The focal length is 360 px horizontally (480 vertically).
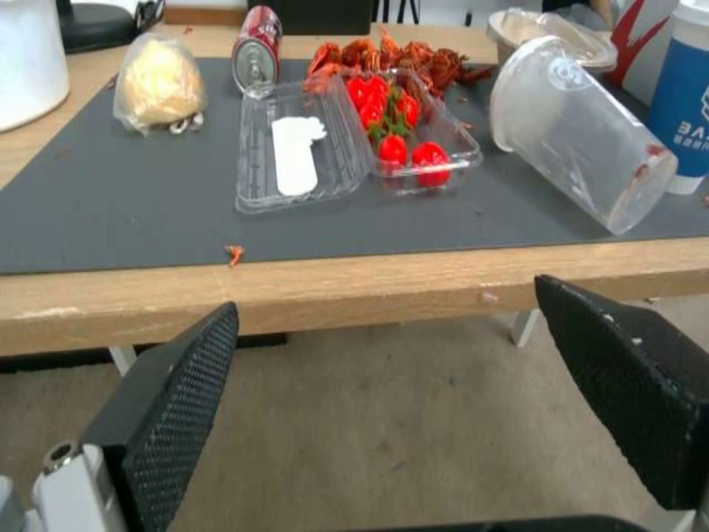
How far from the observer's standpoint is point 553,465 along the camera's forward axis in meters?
0.976

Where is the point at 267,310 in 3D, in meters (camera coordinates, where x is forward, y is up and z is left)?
(0.229, -0.019, 0.054)

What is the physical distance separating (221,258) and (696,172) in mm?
423

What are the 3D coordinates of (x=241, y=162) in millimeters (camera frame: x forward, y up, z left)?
(326, 74, 102)

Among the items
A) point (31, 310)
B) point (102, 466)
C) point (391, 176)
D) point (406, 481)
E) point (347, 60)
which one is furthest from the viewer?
point (406, 481)

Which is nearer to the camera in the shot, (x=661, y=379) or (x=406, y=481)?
(x=661, y=379)

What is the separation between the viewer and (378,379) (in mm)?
1123

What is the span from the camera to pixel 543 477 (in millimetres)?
952

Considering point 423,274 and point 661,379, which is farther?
point 423,274

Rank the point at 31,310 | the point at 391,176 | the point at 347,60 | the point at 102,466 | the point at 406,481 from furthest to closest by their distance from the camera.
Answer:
the point at 406,481 > the point at 347,60 > the point at 391,176 > the point at 31,310 > the point at 102,466

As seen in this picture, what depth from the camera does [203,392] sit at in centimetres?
9.2

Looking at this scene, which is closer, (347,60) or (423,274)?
(423,274)

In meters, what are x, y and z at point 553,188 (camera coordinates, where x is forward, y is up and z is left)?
(0.341, 0.059, -0.192)

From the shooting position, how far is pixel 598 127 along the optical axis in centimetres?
28.1

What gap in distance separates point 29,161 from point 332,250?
284mm

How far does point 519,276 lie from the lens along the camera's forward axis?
0.256 m

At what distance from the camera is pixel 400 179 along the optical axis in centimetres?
30.2

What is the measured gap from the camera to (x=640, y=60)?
1.669 feet

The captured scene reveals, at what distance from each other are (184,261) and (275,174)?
106 mm

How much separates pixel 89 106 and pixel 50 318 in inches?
10.58

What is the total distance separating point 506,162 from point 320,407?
816 mm

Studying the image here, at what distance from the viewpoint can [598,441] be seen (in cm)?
103.2

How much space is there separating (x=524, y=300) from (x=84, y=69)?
1.897ft
